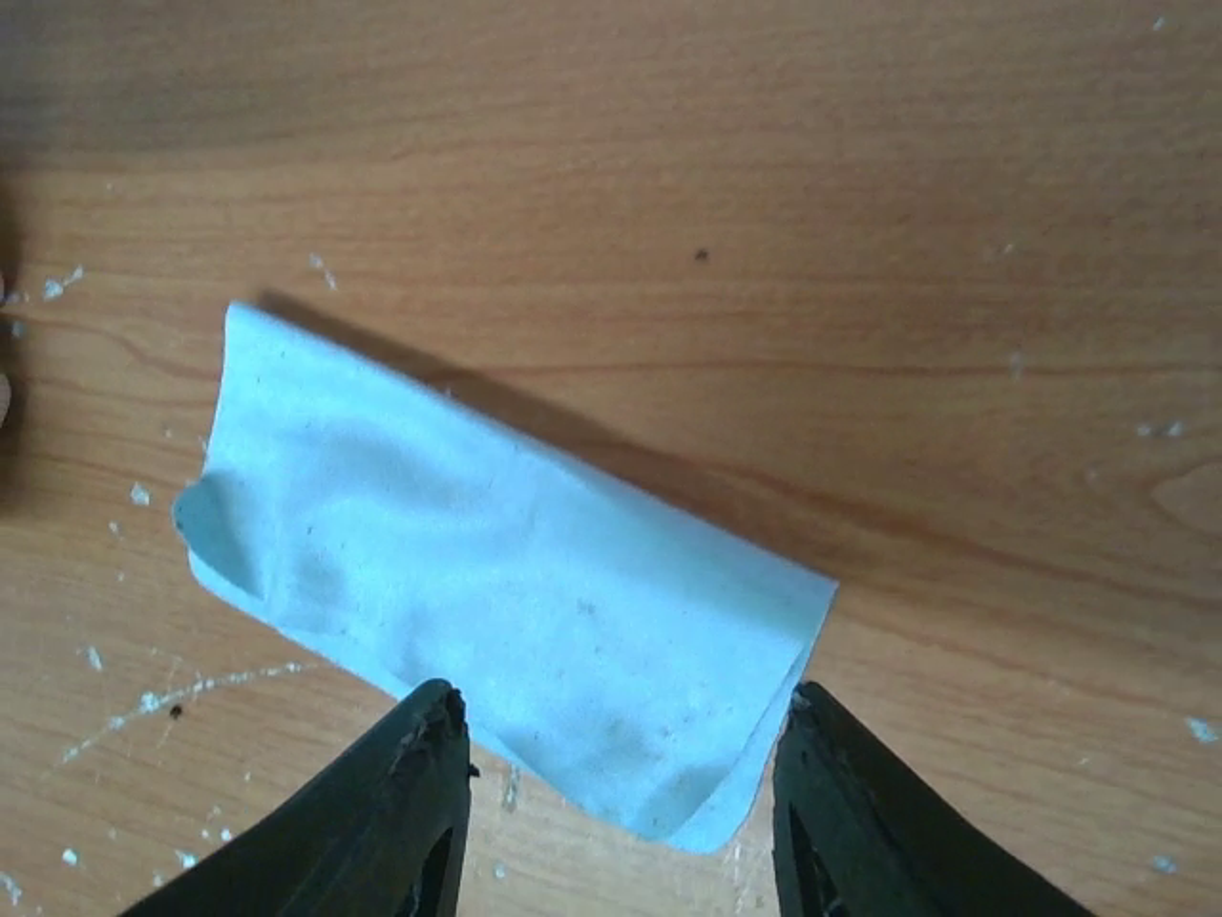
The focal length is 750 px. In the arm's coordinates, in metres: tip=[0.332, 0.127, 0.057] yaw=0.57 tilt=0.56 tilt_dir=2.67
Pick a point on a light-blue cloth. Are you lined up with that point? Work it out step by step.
Light-blue cloth: pixel (621, 644)
Where the gripper would land: (699, 626)
Error right in the image ~ -0.015 m
Error up in the image ~ -0.005 m
Image right, in the arm's axes = (cos(yaw), sin(yaw)) = (cos(0.57), sin(0.57)) = (0.842, 0.540)
Image up, in the arm's axes = (-sin(yaw), cos(yaw)) = (-0.540, 0.842)
Move = error right * image right + error up * image up = -0.015 * (0.842, 0.540) + (-0.005) * (-0.540, 0.842) = (-0.010, -0.012) m
New position = tip + move = (0.332, 0.127) + (-0.010, -0.012) = (0.322, 0.115) m
Length of the move = sqrt((-0.010)**2 + (-0.012)**2) = 0.016 m
Lined up (within 0.02 m)? 0.016 < 0.02, so yes
